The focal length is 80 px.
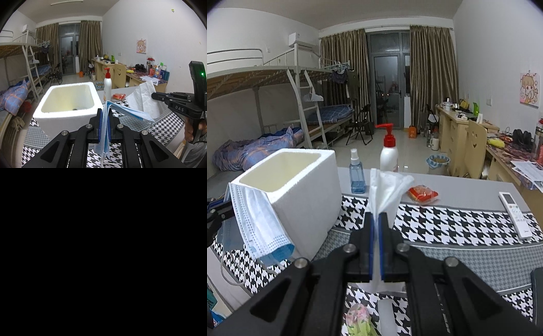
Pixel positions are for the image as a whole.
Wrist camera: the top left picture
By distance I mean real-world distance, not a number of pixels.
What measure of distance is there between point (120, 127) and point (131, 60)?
78.19 inches

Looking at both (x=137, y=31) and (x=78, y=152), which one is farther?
(x=137, y=31)

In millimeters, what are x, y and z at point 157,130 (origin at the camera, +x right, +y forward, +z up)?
(238, 263, -181)

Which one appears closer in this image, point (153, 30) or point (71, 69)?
point (153, 30)

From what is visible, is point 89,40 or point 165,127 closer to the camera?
point 165,127

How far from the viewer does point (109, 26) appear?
2.39 meters

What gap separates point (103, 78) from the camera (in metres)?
2.30

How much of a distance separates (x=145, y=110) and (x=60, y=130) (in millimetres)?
228

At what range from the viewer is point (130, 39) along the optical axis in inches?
64.14

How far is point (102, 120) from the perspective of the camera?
97 mm

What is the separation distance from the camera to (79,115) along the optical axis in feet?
0.49

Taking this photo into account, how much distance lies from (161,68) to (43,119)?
1.45 meters

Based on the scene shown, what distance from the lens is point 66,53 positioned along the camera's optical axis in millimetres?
3243

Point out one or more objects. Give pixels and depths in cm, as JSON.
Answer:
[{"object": "blue face mask", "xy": [129, 112], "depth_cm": 11.8}, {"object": "white foam box", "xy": [67, 102], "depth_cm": 30.0}]

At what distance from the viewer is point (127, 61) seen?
6.333ft

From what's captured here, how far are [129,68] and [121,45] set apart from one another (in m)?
1.09

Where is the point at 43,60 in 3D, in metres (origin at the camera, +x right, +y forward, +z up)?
(-2.843, 2.724, 1.364)

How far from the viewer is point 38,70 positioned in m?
2.33
